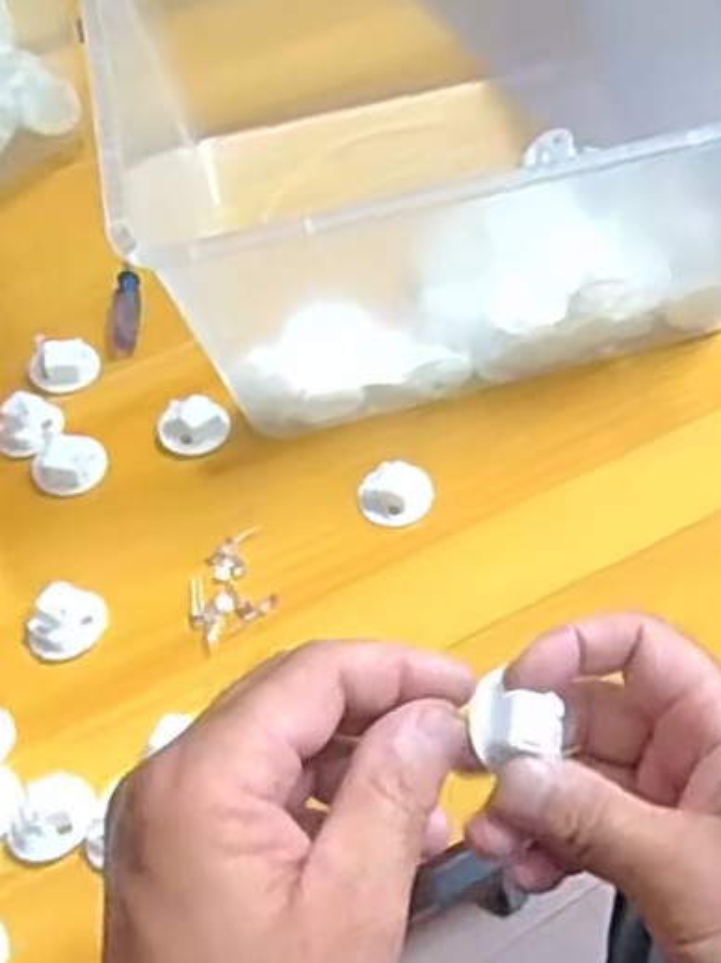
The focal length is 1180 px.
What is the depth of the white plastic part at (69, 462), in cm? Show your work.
Edges: (30, 465), (108, 465)
Actual span ≈ 3.7 cm
Span in pixels = 108 - 30 = 78 px
Distance from the camera = focal length × actual span / span in pixels = 1180 × 3.7 / 78 = 56.0 cm
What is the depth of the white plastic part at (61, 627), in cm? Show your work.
Edges: (25, 623), (109, 623)
Actual span ≈ 3.5 cm
Span in pixels = 109 - 25 = 84 px
Distance from the camera = focal length × actual span / span in pixels = 1180 × 3.5 / 84 = 49.2 cm
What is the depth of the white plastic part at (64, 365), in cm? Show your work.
Edges: (27, 366), (102, 366)
Actual span ≈ 3.7 cm
Span in pixels = 102 - 27 = 75 px
Distance from the camera = focal length × actual span / span in pixels = 1180 × 3.7 / 75 = 58.2 cm
